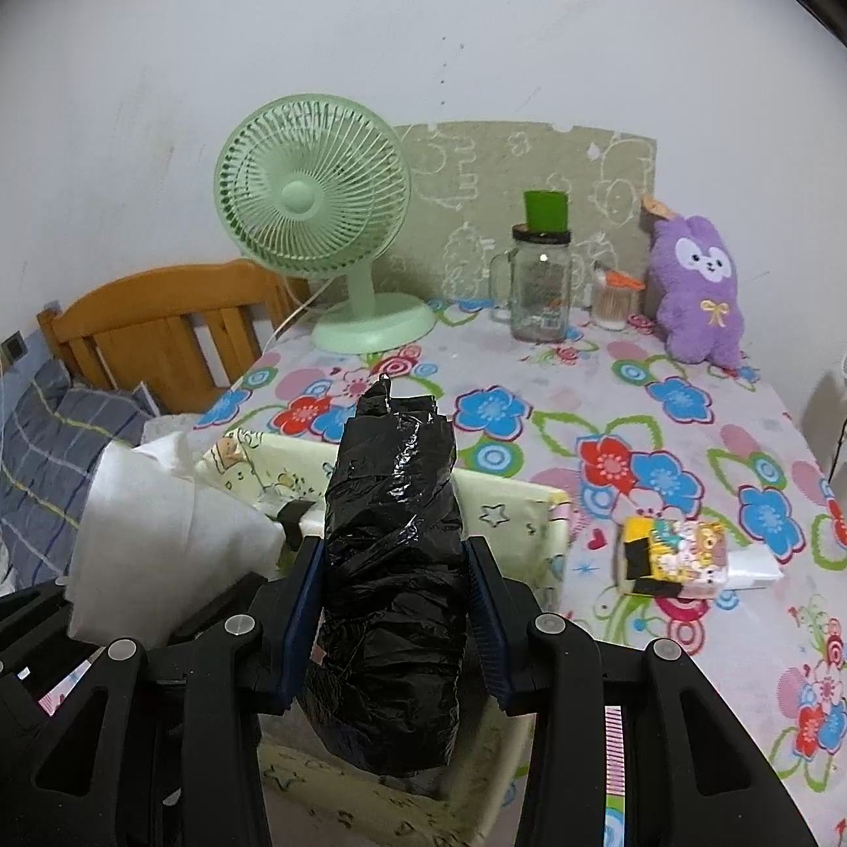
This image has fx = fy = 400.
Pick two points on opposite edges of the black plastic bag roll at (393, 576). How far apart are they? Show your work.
True size ~ 3.7 cm
Edges: (327, 568), (466, 586)
Apparent size = sqrt((466 - 327)**2 + (586 - 568)**2) = 140 px
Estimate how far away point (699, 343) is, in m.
0.375
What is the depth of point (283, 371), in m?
0.482
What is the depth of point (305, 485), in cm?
22.2
